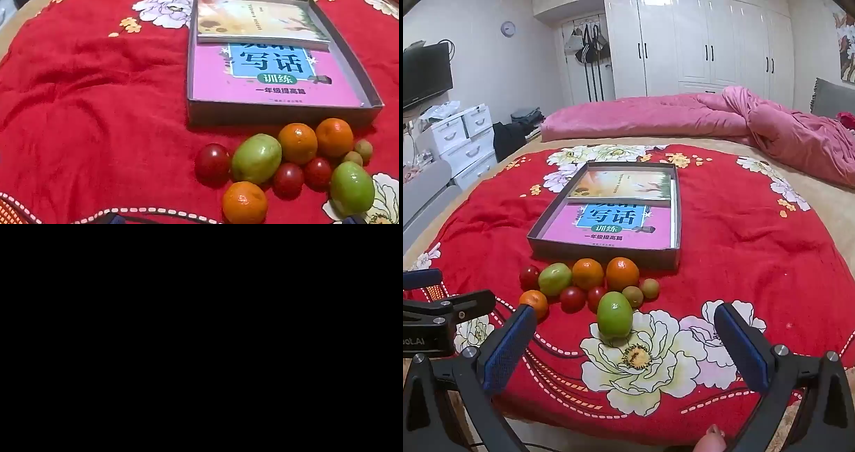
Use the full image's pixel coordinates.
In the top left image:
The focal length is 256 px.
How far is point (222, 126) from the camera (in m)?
0.264
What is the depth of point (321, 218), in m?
0.223
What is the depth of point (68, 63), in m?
0.290
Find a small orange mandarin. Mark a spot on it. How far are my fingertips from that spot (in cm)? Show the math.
Where the fingertips would meet: pixel (236, 208), depth ~ 13.1 cm
Small orange mandarin: pixel (244, 204), depth ~ 20.2 cm
Ahead = object depth - fingertip depth = 20.2 - 13.1 = 7.1 cm
Right of the fingertips ~ 0.7 cm
Down from the fingertips ~ 1.6 cm
Total distance = sqrt(ahead**2 + right**2 + down**2) = sqrt(7.1**2 + 0.7**2 + 1.6**2) = 7.3 cm
